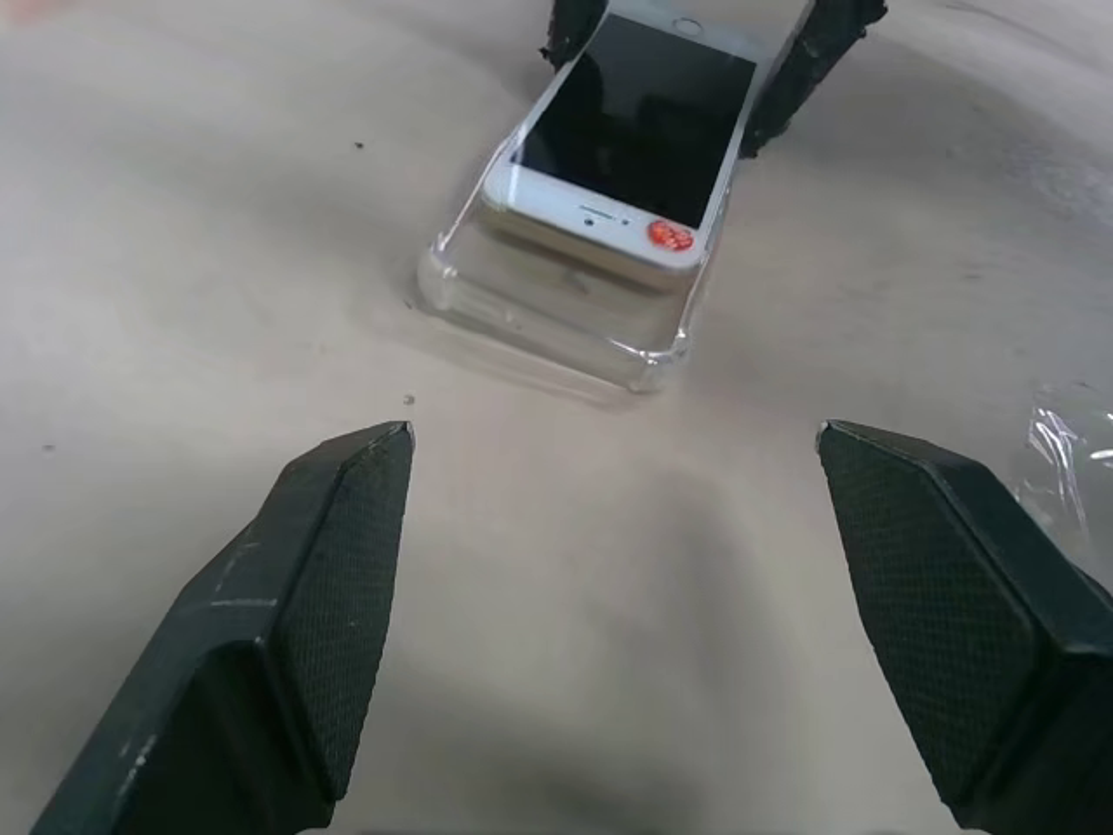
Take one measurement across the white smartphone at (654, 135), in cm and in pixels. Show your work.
Real size ≈ 5.0 cm
Edge pixels: (545, 95), (732, 164)
Apparent size = √((732 - 545)² + (164 - 95)²) = 199 px
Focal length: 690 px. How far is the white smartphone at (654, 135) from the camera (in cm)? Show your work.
Distance from the camera = focal length × real size / apparent size = 690 × 5.0 / 199 = 17.3 cm
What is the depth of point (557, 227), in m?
0.147
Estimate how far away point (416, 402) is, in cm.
13.0
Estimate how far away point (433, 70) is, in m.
0.189
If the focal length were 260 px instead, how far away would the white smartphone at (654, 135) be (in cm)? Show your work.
Distance from the camera = focal length × real size / apparent size = 260 × 5.0 / 199 = 6.5 cm
